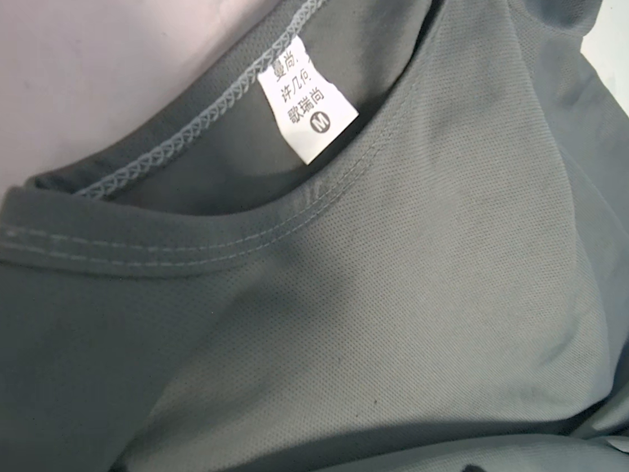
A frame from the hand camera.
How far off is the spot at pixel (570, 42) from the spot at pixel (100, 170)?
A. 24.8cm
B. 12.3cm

A

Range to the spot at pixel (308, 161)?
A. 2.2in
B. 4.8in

B

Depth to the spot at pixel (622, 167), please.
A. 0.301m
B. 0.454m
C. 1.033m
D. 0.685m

A

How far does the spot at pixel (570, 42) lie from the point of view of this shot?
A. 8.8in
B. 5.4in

A

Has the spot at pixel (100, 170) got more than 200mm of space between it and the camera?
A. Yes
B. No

B

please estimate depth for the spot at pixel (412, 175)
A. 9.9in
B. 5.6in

B

